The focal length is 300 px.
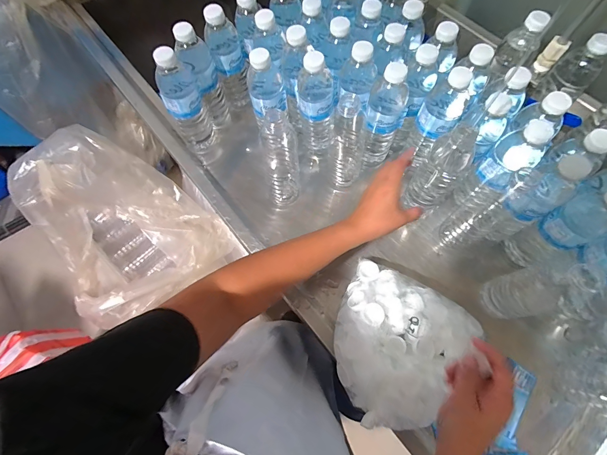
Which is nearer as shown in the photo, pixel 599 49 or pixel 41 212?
pixel 599 49

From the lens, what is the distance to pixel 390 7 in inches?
20.76

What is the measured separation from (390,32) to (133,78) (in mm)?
617

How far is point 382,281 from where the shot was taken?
484mm

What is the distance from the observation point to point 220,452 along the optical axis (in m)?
0.204

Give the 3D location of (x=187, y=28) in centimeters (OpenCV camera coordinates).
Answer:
(-18.5, -31.6, 48.4)

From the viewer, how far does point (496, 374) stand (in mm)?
325

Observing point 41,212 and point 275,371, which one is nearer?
point 275,371

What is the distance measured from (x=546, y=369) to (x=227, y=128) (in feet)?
2.389

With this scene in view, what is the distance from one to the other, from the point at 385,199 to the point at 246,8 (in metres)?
0.401

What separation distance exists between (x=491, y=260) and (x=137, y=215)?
92.3cm

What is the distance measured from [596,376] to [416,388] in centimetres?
31.0

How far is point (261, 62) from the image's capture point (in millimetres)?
462

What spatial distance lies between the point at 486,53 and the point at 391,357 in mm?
462

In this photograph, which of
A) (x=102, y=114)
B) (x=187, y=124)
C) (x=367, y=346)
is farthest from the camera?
(x=102, y=114)

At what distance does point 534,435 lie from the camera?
440 millimetres

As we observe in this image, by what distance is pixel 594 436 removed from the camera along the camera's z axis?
435 millimetres

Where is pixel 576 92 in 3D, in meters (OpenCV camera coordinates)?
(0.438, -0.217, 0.490)

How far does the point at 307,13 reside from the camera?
0.496 m

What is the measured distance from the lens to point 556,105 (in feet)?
1.339

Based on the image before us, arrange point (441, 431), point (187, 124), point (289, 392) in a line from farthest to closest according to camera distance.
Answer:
point (187, 124) > point (289, 392) > point (441, 431)

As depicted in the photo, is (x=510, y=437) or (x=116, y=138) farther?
(x=116, y=138)

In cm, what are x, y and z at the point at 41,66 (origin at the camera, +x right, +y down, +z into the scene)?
(-88.4, -54.2, 102.8)
